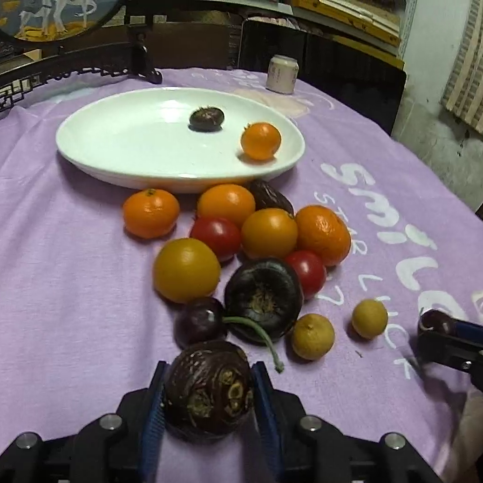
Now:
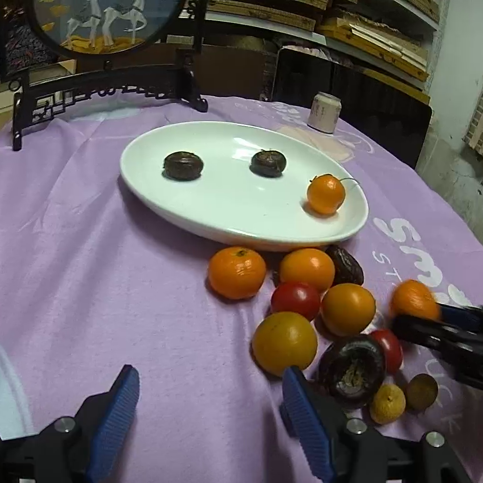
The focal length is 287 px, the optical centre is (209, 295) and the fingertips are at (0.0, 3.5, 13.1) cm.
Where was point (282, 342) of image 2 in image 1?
[173, 264]
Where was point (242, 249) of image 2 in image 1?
[153, 190]
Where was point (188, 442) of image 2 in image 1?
[89, 375]
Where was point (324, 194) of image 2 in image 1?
[257, 140]
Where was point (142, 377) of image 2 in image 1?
[53, 314]
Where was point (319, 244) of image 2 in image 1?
[237, 179]
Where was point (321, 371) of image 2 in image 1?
[225, 300]
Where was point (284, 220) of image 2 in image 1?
[214, 166]
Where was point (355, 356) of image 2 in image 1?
[258, 278]
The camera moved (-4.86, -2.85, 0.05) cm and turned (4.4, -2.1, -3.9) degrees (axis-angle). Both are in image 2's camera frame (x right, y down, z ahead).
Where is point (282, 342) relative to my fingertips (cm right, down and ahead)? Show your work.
Same point in image 1: (173, 264)
Lens distortion: small
With the camera's turn undone = (173, 264) rotated by (-4.4, 2.1, 3.9) degrees = (185, 284)
Disparity in x = 185 - 282 = -97 px
Pixels from centre = 185 - 209 = -24 px
Depth = (focal length * move right - pixels from centre * move ahead) / disparity = (287 * (-4.86) - (-24) * 0.05) / (-97) = (-1394.82 - (-1.2)) / (-97) = -1393.62 / (-97) = 14.4 cm
Right of the camera = (x - centre x) * depth / focal length = (282 - 209) * 14.4 / 287 = 3.7 cm
Down from the camera = (y - centre y) * depth / focal length = (342 - 295) * 14.4 / 287 = 2.4 cm
Offset = (right, down, depth) - fingertips = (3.7, 2.4, 14.4) - (0.0, 3.5, 13.1) = (3.7, -1.1, 1.3) cm
Would the fingertips close on that exact spot? maybe
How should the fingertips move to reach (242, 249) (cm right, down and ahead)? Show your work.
Same point in image 1: (153, 190)
Lens distortion: small
With the camera's turn undone = (153, 190) rotated by (-4.4, 2.1, 3.9) degrees = (171, 212)
Disparity in x = 171 - 242 = -71 px
Pixels from centre = 171 - 209 = -38 px
Depth = (focal length * move right - pixels from centre * move ahead) / disparity = (287 * (-4.86) - (-38) * 0.05) / (-71) = (-1394.82 - (-1.9)) / (-71) = -1392.92 / (-71) = 19.6 cm
Right of the camera = (x - centre x) * depth / focal length = (242 - 209) * 19.6 / 287 = 2.3 cm
Down from the camera = (y - centre y) * depth / focal length = (249 - 295) * 19.6 / 287 = -3.1 cm
Offset = (right, down, depth) - fingertips = (2.3, -3.1, 19.6) - (0.0, 3.5, 13.1) = (2.3, -6.6, 6.5) cm
Would the fingertips close on that exact spot? no
